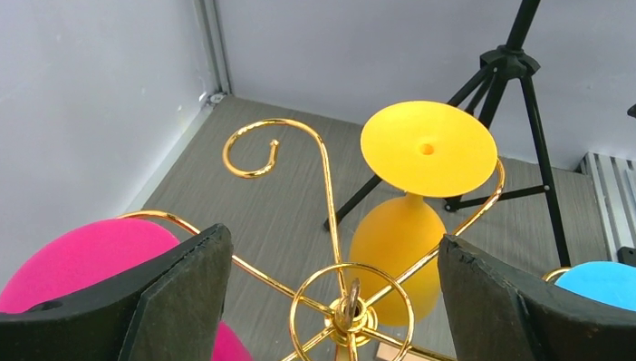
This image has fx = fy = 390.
**Question:** Is the spot at pixel (169, 92) nearer the camera than the spot at pixel (13, 162), or is it the reverse? Use a full sentence.
**Answer:** Weighing the spot at pixel (169, 92) against the spot at pixel (13, 162) for camera distance, the nearer is the spot at pixel (13, 162).

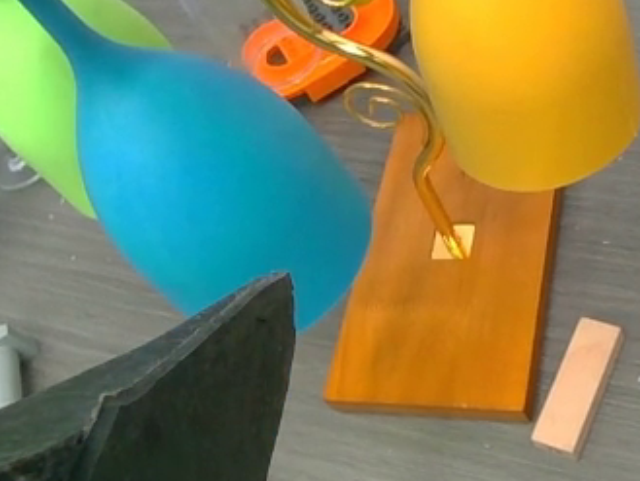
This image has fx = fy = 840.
**Question:** Is the spot at pixel (255, 43) nearer the camera than the spot at pixel (174, 195), or is it the reverse? Use a full sentence.
**Answer:** Weighing the spot at pixel (255, 43) against the spot at pixel (174, 195) for camera distance, the nearer is the spot at pixel (174, 195).

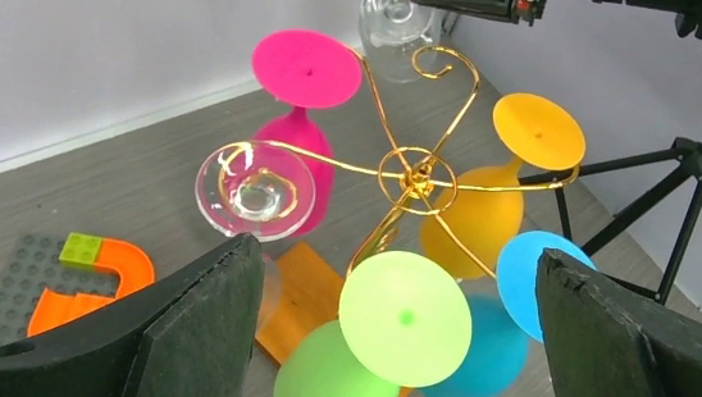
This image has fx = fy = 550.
**Question:** Is the spot at pixel (630, 4) nearer the camera than the spot at pixel (240, 67), or is it the reverse? Use a full sentence.
**Answer:** Weighing the spot at pixel (630, 4) against the spot at pixel (240, 67) for camera distance, the nearer is the spot at pixel (630, 4).

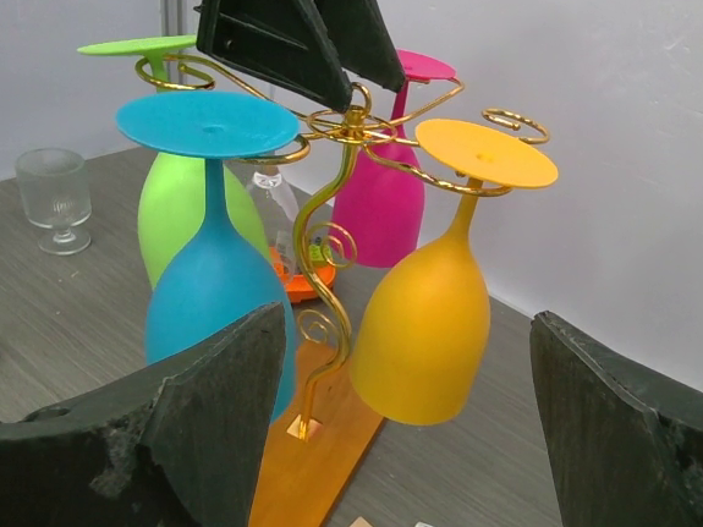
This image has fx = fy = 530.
**Question:** Is the spot at pixel (179, 389) nearer the camera than the spot at pixel (37, 105), or is it the reverse? Use a full sentence.
**Answer:** Weighing the spot at pixel (179, 389) against the spot at pixel (37, 105) for camera distance, the nearer is the spot at pixel (179, 389).

